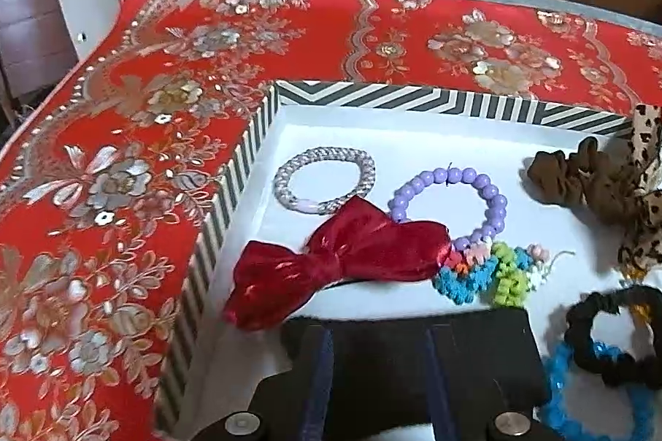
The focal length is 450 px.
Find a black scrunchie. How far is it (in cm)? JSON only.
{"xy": [653, 371], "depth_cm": 17.9}
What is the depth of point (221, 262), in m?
0.211
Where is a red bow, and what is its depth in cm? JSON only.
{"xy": [357, 242], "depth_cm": 21.5}
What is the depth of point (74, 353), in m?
0.189
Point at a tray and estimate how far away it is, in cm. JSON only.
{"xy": [414, 130], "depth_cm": 30.2}
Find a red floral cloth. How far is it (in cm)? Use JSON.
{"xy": [28, 351], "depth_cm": 18.5}
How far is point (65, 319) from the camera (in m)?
0.201
